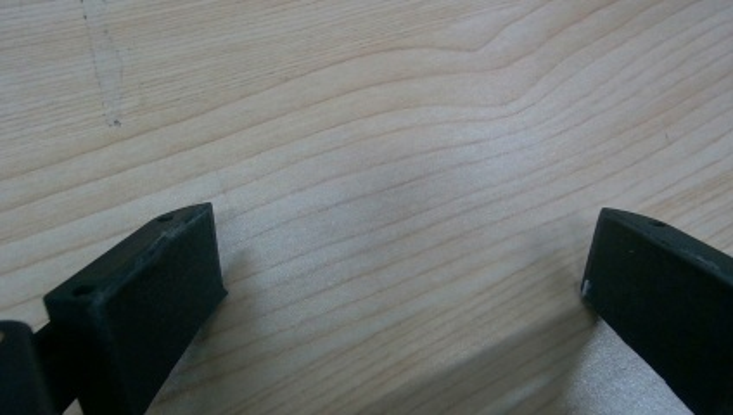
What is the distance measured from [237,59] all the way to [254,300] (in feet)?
0.278

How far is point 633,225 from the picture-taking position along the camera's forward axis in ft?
0.241

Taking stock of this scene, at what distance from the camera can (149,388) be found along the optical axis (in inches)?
2.51

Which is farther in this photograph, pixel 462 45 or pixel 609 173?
pixel 462 45

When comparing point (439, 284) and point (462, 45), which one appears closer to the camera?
point (439, 284)

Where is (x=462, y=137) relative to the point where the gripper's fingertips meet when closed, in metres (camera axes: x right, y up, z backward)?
(0.021, 0.030, -0.005)

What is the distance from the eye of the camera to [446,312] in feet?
0.316

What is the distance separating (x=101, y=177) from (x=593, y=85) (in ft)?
0.531

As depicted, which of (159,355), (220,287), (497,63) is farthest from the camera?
(497,63)

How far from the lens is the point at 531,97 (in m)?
0.125

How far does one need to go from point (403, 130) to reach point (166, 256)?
0.078 m

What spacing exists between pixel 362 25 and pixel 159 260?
111 mm

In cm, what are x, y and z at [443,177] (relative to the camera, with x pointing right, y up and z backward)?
(2.3, 0.9, -11.3)

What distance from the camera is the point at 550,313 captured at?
97mm

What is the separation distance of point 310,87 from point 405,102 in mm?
32

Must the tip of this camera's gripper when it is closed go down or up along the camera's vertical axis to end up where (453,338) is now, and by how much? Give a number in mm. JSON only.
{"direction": "down", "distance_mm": 25}

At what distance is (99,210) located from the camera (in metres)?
0.108

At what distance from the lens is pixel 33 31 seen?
0.442ft

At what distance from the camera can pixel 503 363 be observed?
0.091m

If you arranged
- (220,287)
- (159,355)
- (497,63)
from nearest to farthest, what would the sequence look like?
1. (159,355)
2. (220,287)
3. (497,63)

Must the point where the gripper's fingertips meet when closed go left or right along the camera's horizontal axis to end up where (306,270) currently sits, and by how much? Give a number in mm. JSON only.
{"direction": "left", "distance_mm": 26}

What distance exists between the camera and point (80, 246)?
10.3 centimetres

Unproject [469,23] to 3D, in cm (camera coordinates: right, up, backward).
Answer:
(3.8, 6.9, -13.9)

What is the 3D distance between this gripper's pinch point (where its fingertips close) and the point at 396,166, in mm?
20

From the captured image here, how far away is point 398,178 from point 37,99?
12.2 cm

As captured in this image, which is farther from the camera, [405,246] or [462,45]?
[462,45]

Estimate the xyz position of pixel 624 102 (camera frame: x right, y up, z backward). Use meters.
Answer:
(0.087, 0.035, -0.125)
